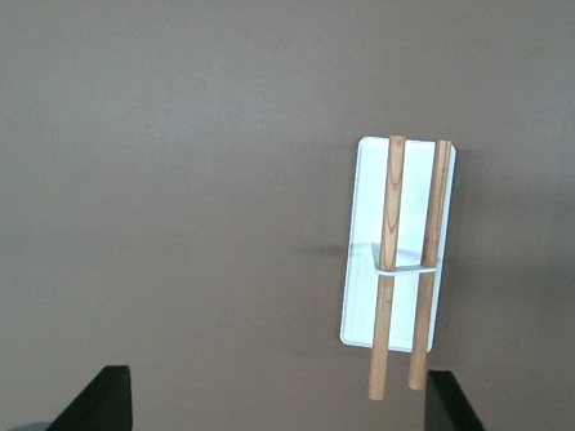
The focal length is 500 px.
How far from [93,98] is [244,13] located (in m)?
0.20

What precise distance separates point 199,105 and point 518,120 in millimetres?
357

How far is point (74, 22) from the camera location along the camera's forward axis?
1.925 ft

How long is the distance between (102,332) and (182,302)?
11.2cm

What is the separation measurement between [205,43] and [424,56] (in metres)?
0.24

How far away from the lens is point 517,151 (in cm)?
53.4

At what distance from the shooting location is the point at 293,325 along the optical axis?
23.44 inches

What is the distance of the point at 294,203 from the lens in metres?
0.58

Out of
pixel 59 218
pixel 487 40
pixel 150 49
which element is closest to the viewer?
pixel 487 40

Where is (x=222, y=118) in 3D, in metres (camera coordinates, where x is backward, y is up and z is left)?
(-0.576, 0.112, 0.074)

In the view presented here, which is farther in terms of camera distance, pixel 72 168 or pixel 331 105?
pixel 72 168

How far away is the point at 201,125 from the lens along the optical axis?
1.905 feet

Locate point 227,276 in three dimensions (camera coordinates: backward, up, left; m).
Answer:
(-0.599, -0.073, 0.071)

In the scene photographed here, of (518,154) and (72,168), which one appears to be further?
(72,168)

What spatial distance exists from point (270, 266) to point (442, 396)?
464 mm

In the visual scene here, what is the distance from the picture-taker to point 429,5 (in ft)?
1.73

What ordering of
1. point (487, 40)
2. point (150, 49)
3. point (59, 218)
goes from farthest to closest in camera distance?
point (59, 218) > point (150, 49) > point (487, 40)

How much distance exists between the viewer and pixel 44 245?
0.63m

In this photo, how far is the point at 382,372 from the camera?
46.1 centimetres

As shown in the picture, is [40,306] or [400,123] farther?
[40,306]

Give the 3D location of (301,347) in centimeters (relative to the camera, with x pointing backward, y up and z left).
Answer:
(-59.8, -15.7, -1.7)

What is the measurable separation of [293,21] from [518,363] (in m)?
0.47

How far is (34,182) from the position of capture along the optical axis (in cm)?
61.9
